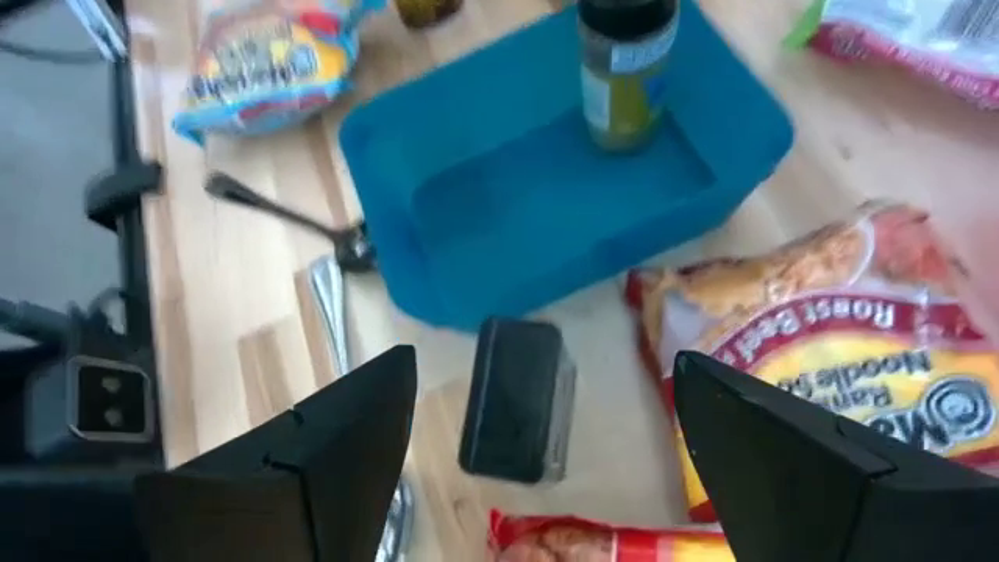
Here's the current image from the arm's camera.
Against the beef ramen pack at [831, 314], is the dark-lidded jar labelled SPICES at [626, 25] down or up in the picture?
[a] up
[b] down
[a] up
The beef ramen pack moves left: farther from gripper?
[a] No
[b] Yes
[a] No
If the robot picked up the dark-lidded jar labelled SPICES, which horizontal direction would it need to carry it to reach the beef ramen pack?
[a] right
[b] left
[a] right
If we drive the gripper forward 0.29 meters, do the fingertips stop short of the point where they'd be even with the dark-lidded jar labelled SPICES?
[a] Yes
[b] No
[b] No
